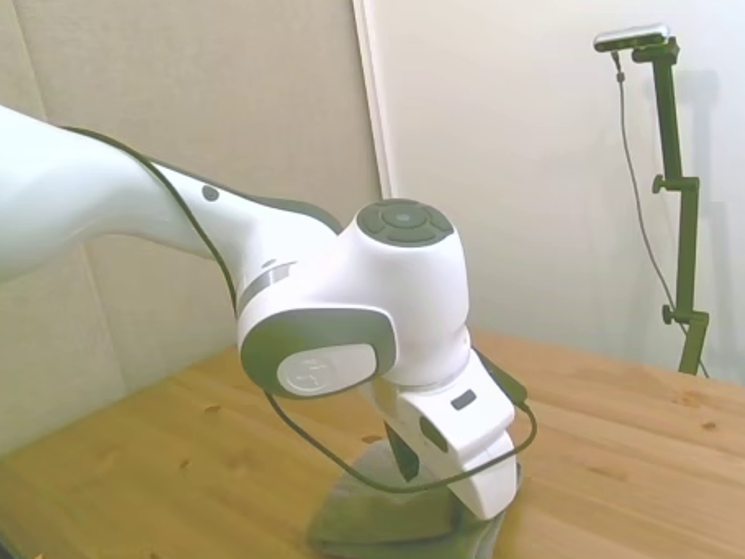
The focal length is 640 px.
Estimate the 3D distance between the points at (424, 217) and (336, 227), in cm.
12.3
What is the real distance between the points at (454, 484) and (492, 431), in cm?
8.7
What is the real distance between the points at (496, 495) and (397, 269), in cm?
21.2
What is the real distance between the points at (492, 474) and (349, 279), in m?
0.20
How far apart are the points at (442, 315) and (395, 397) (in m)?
0.09
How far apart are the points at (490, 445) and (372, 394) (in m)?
0.16
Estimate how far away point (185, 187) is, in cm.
48.8
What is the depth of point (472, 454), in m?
0.50
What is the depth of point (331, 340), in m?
0.44
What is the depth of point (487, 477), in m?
0.50
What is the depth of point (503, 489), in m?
0.52
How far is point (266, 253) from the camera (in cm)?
49.7
